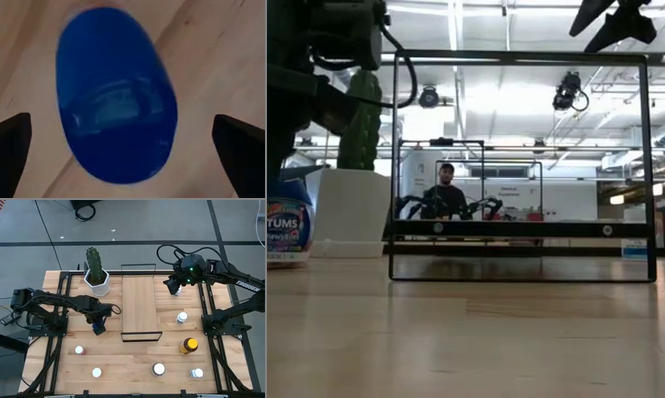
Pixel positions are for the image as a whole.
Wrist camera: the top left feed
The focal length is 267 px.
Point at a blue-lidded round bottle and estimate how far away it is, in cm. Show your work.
Pixel: (116, 108)
Endpoints: (59, 112), (168, 78)
Apparent size = √((168 − 59)² + (112 − 78)²) = 114 px
Actual size ≈ 3.8 cm
Distance = focal length × actual size / apparent size = 267 × 3.8 / 114 = 8.9 cm
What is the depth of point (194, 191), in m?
0.224
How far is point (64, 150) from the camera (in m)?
0.201
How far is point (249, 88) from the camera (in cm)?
18.9
